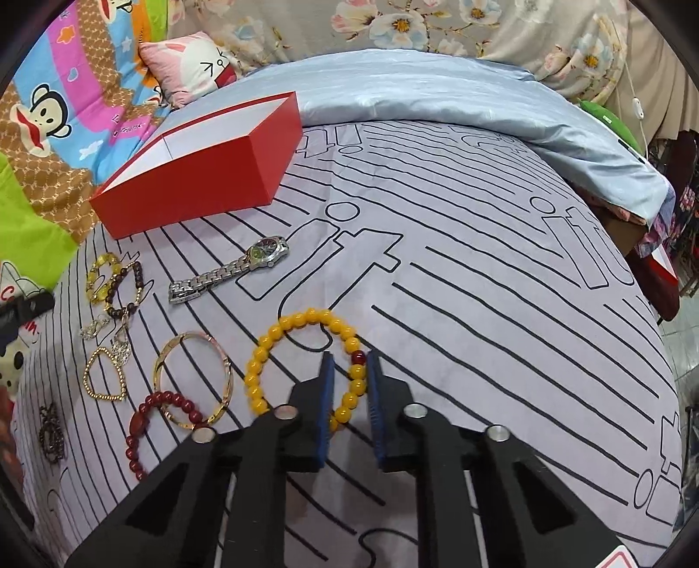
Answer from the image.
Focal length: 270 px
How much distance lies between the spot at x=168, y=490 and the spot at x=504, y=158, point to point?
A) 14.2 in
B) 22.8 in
A) 14.2 in
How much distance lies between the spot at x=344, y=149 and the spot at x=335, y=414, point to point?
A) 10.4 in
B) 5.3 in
A) 10.4 in
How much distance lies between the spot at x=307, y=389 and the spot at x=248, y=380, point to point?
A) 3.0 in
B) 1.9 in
B) 1.9 in
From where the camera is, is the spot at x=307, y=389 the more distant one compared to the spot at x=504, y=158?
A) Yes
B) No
B) No
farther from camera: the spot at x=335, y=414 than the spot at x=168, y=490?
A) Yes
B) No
A) Yes
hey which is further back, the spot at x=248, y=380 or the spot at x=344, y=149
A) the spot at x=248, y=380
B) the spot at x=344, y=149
B) the spot at x=344, y=149
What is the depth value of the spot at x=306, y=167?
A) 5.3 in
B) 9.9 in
B) 9.9 in
